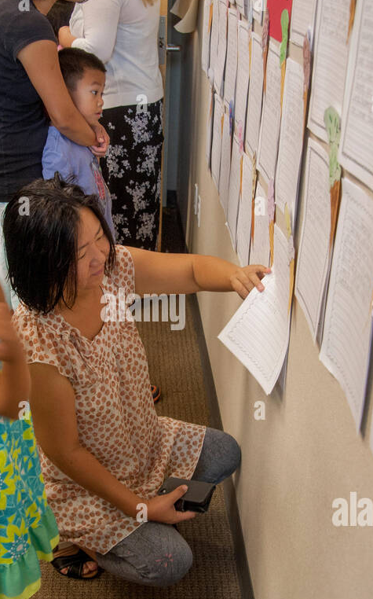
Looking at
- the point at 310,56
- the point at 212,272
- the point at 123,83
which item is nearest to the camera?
the point at 310,56

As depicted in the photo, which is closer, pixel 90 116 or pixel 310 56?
pixel 310 56

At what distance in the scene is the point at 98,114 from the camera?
6.94 ft

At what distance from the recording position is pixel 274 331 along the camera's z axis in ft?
4.50

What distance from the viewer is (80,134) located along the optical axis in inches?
78.1

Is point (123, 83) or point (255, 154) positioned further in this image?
point (123, 83)

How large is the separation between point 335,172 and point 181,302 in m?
2.17

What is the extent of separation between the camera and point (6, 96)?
1.92 metres

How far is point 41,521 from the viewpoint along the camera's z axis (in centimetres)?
137

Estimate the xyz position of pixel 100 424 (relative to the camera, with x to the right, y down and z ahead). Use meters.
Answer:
(-0.18, 0.26, 1.54)

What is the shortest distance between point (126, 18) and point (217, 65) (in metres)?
0.40

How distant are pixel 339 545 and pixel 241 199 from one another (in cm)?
101

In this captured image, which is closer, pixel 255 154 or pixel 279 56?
pixel 279 56

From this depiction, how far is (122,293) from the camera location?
63.3 inches

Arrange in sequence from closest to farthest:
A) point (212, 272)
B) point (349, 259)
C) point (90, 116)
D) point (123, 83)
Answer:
point (349, 259)
point (212, 272)
point (90, 116)
point (123, 83)

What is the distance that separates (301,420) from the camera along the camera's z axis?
4.00 feet

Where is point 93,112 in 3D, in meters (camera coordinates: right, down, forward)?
(-0.26, -0.52, 2.09)

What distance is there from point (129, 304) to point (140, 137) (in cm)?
127

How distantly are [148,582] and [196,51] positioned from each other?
2264mm

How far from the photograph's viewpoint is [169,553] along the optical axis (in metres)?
1.58

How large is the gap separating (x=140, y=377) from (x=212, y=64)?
4.08 feet

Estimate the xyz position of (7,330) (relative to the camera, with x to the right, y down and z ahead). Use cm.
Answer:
(-25, 4, 105)

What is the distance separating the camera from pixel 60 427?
4.69ft
